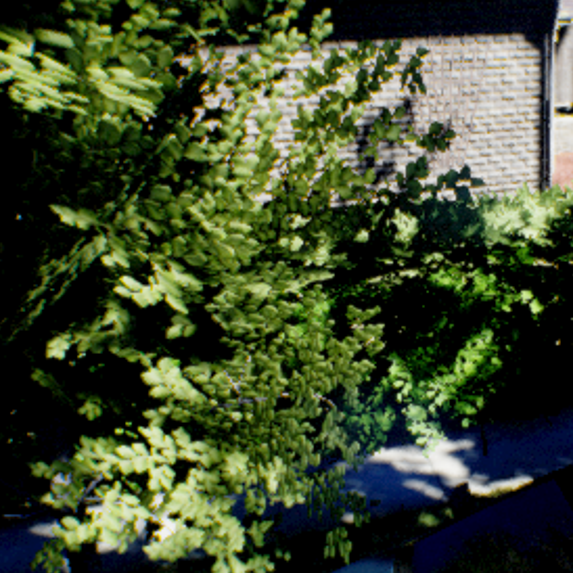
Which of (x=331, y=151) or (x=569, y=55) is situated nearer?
(x=331, y=151)

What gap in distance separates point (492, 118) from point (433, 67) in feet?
3.91

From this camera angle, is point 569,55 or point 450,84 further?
point 569,55

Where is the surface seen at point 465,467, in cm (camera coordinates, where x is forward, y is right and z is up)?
(642, 179, -181)

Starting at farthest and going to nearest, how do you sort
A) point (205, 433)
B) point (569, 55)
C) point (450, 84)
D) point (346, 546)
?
1. point (569, 55)
2. point (450, 84)
3. point (205, 433)
4. point (346, 546)

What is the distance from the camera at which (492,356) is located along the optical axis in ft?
21.7

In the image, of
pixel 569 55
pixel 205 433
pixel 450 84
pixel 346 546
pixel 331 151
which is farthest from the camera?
pixel 569 55

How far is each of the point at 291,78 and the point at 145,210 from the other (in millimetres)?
7158

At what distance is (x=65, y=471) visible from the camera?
9.40ft

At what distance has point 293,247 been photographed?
13.9ft

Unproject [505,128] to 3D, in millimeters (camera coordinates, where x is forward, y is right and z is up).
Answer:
(9923, 3391, 2451)

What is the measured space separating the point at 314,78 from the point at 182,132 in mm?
1178

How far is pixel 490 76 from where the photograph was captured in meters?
9.67

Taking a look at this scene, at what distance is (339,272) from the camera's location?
978 centimetres

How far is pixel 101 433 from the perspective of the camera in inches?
140

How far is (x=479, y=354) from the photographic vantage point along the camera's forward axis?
664 cm

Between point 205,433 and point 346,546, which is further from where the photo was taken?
point 205,433

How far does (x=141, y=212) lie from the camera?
286cm

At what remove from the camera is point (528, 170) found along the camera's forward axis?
10146mm

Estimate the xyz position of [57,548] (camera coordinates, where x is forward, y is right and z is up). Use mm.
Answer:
(3328, -995, -1199)

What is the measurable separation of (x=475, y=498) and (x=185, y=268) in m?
4.06

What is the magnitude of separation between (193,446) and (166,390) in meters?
0.30

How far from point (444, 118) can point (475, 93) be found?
0.61 m
